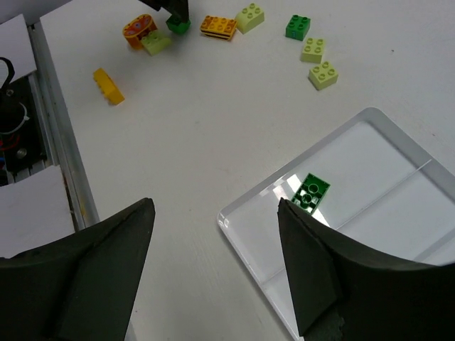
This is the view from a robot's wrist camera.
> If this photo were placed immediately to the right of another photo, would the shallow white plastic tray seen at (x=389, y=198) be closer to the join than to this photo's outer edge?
No
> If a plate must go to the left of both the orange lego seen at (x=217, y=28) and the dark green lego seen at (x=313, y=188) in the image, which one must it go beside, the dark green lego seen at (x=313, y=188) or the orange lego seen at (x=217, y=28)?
The orange lego
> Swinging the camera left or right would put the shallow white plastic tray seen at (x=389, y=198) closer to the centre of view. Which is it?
Right
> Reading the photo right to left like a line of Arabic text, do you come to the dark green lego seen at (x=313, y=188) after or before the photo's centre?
Before
